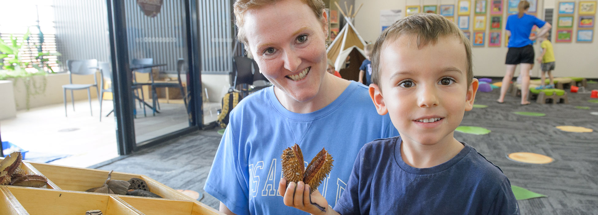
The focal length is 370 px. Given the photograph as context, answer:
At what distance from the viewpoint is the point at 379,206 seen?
0.87 m

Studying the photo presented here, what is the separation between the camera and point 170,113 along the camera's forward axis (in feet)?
15.4

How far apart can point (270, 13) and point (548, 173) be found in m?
2.98

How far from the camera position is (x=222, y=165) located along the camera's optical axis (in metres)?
1.29

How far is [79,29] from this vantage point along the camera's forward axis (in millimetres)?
8336

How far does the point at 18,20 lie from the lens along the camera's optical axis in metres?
7.38

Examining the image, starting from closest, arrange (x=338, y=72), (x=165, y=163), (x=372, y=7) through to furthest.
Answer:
(x=165, y=163) < (x=338, y=72) < (x=372, y=7)

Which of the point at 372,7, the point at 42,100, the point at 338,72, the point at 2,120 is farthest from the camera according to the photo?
the point at 372,7

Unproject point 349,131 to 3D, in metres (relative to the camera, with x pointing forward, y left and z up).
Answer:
(1.09, -0.15, -0.07)

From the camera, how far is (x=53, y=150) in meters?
4.06

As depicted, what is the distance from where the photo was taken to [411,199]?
2.69 feet

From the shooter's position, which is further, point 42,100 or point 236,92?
point 42,100

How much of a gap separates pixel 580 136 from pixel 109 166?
16.2 ft

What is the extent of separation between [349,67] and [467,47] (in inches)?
245

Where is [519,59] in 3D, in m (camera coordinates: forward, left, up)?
(6.02, -3.55, 0.77)

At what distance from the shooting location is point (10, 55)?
7.30m

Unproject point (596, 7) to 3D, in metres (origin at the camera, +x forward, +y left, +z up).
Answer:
(10.25, -8.15, 2.74)

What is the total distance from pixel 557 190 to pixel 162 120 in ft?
13.0

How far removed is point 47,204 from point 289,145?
0.63 m

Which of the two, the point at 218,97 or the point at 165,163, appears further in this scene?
the point at 218,97

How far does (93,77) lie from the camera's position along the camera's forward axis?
29.1 feet

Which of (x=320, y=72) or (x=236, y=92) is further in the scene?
(x=236, y=92)

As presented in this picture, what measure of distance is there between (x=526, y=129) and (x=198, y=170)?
3.91 metres
